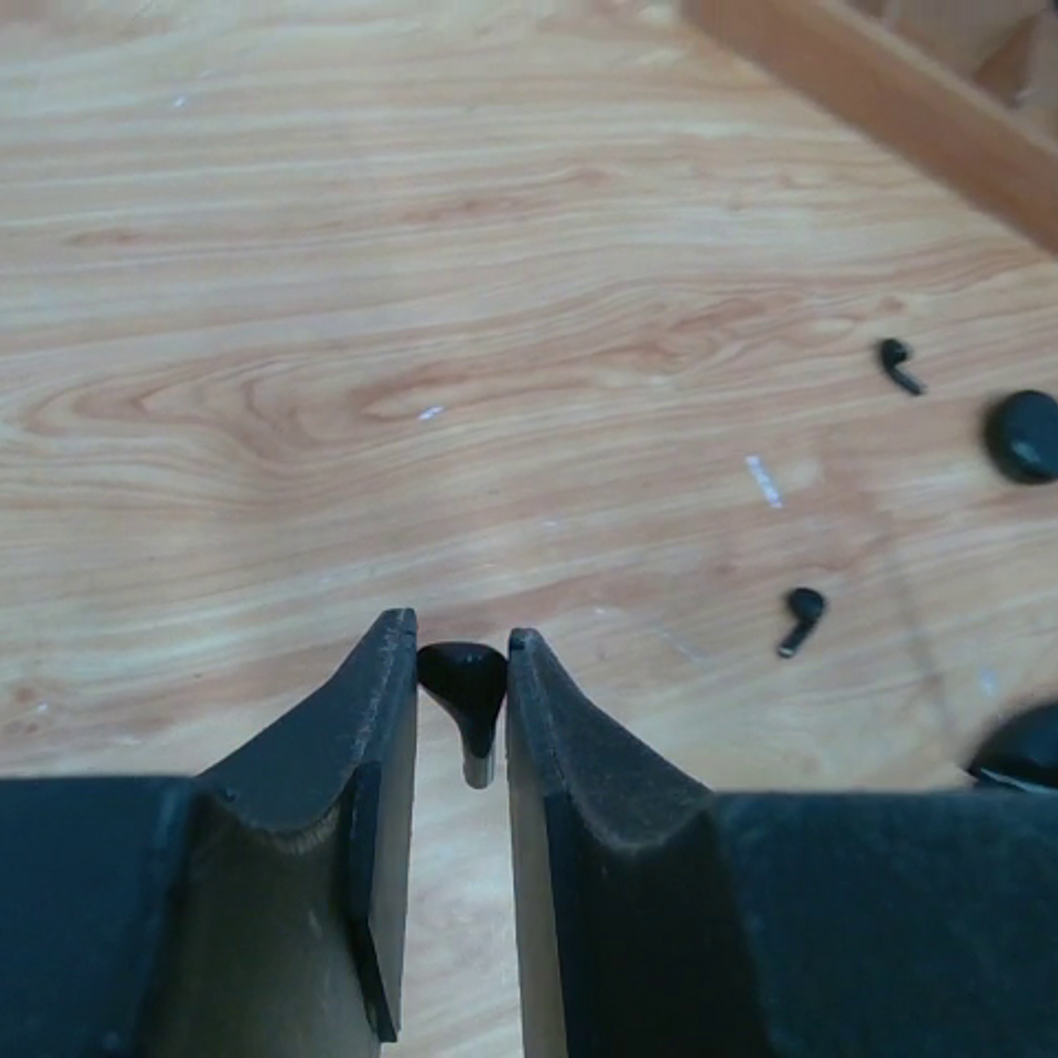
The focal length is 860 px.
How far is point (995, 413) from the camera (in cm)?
43.1
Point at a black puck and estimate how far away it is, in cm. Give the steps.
Pixel: (1032, 435)
Opposite edges: (1032, 391), (1032, 483)
Size in the image = 483 - 391 = 92 px
Real size ≈ 4.7 cm
Depth = focal length · real size / size in the image = 860 · 4.7 / 92 = 43.9 cm
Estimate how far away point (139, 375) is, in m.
0.32
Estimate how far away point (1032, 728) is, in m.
0.39
